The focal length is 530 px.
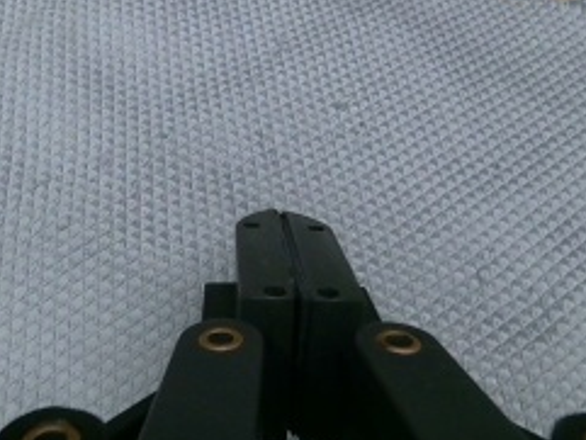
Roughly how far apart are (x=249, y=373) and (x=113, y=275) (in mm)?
67

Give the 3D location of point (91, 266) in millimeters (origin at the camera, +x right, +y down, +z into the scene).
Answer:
(-47, 11, 119)

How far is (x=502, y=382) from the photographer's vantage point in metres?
0.101

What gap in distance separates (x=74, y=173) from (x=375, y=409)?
0.096m

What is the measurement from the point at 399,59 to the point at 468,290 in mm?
69

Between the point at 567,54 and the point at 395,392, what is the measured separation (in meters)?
0.133

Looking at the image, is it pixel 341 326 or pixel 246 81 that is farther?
pixel 246 81

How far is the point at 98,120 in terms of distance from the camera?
134 mm

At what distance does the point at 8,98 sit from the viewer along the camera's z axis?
0.133 metres

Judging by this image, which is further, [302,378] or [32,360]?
[32,360]

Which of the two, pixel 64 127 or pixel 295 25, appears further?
pixel 295 25

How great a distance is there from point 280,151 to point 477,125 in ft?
0.174

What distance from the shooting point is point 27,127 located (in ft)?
0.429

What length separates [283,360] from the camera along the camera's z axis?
7.8cm

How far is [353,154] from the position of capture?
140 mm

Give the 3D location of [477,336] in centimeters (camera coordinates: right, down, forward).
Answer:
(3.7, 2.3, 10.9)

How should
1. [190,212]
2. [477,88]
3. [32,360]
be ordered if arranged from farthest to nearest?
[477,88]
[190,212]
[32,360]

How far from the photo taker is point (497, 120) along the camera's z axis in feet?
0.483

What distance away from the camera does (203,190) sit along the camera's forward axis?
13.1 cm

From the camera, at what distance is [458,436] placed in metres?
0.057

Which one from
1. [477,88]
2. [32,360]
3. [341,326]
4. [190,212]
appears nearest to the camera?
[341,326]

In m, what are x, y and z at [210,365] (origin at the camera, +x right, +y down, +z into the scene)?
(-0.010, 0.018, 0.063)

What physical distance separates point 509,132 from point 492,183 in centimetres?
1.7
